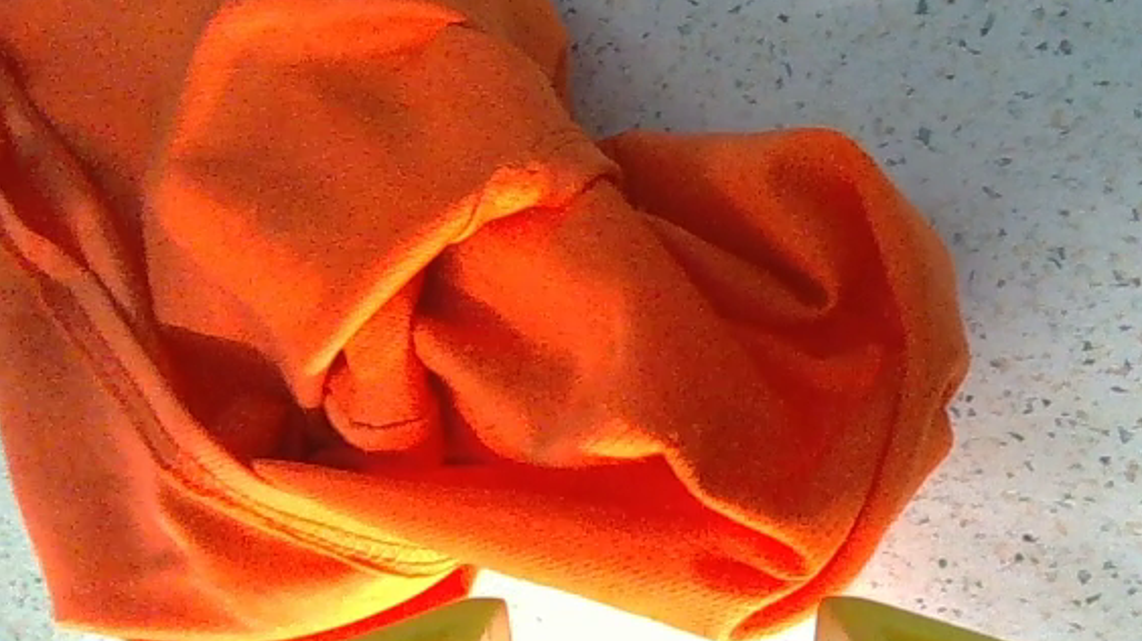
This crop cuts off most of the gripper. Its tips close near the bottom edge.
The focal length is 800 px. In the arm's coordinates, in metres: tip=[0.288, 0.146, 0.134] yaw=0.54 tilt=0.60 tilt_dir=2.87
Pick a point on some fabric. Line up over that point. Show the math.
Fabric: at (360, 335)
Spot straight below the gripper: (752, 559)
Error right in the image ≈ -0.085 m
Error up in the image ≈ 0.033 m
Image right, in the arm's axes = (cos(yaw), sin(yaw)) = (cos(0.54), sin(0.54)) = (0.858, 0.514)
Image up, in the arm's axes = (-sin(yaw), cos(yaw)) = (-0.514, 0.858)
Move = error right × image right + error up × image up = -0.085 × (0.858, 0.514) + 0.033 × (-0.514, 0.858) = (-0.090, -0.015) m
Target = tip + move = (0.288, 0.146) + (-0.090, -0.015) = (0.198, 0.131) m
Distance to move = √((-0.090)² + (-0.015)²) = 0.091 m
Already lined up (within 0.02 m)? 0.091 ≥ 0.02, so no
